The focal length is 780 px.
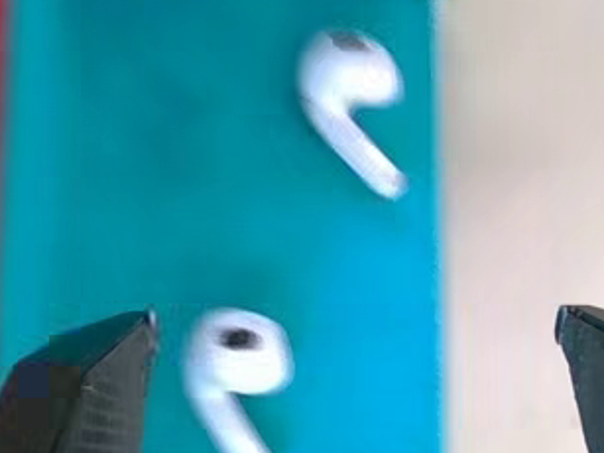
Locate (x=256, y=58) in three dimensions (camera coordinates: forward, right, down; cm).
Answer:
(20.7, -1.2, -4.4)

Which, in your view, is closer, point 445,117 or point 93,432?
point 93,432

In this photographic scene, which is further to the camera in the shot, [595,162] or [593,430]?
[595,162]

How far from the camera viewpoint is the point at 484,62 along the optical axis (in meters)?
0.22

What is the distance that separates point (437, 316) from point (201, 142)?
0.246 feet

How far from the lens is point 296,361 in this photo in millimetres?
193

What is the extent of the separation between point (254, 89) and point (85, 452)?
0.478 feet

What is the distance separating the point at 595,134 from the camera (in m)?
0.22

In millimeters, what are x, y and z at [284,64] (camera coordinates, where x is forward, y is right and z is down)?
(207, -5, -42)

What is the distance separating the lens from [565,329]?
0.11 meters

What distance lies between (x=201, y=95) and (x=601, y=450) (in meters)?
0.14

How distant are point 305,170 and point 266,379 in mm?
56

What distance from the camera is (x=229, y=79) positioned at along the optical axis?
0.674 ft

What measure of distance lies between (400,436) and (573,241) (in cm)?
7.1

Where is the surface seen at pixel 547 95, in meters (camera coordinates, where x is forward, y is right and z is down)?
(0.218, 0.069, -0.036)

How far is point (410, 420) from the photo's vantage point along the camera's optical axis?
192 millimetres

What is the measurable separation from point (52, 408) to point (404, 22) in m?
0.17

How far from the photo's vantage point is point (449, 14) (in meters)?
0.22

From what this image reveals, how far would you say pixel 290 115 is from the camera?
205 millimetres

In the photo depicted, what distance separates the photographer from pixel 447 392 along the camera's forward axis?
0.637 ft

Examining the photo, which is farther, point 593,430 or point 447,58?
point 447,58
